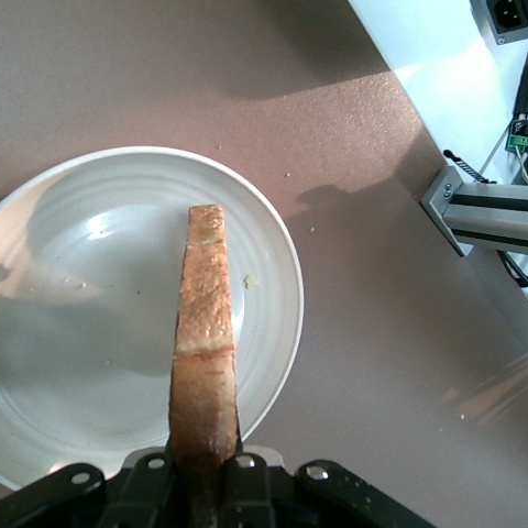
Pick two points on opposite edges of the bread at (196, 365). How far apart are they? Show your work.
Actual span: about 1.9 cm
Opposite edges: (173, 365), (234, 365)
Span in the image = 234 - 173 = 61 px
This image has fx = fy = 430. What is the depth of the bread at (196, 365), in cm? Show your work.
Depth = focal length * actual span / span in the image = 430 * 1.9 / 61 = 13.4 cm
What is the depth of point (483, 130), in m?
0.387
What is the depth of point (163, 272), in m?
0.248
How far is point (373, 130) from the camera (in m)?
0.312
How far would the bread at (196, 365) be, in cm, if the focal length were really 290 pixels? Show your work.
Depth = focal length * actual span / span in the image = 290 * 1.9 / 61 = 9.0 cm
